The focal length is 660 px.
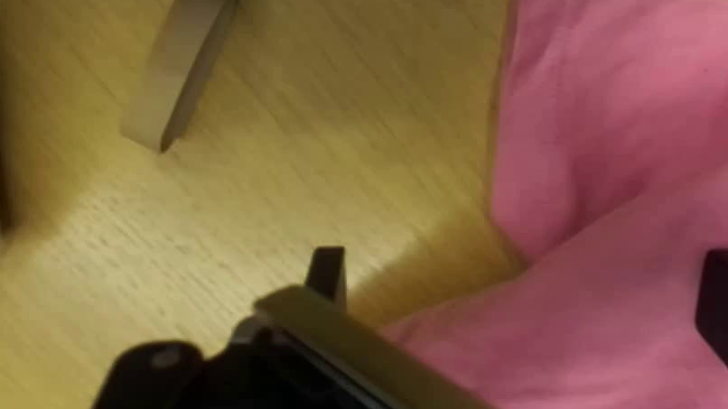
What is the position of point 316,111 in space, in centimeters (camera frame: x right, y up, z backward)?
(-1.5, 3.0, -21.1)

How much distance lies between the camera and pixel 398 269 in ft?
0.73

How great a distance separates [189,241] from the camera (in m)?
0.23

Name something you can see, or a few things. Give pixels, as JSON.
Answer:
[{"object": "loose rubber band", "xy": [180, 62]}]

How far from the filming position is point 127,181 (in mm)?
227

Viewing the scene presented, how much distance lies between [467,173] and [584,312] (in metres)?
0.06

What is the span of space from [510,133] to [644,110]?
40 millimetres

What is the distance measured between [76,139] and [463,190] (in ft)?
0.42

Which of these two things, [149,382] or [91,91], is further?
[91,91]

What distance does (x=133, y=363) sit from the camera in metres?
0.10

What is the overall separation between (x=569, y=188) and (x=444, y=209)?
40mm

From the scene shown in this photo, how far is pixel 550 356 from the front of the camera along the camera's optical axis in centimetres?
18.2

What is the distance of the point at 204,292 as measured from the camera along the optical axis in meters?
0.23

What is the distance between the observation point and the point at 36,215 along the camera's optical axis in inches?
9.27

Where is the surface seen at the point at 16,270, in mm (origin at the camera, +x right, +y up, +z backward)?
(-122, -23, -243)

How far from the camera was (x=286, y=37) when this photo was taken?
206 millimetres

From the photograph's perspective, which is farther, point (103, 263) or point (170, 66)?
point (103, 263)

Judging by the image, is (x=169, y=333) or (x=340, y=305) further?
(x=169, y=333)
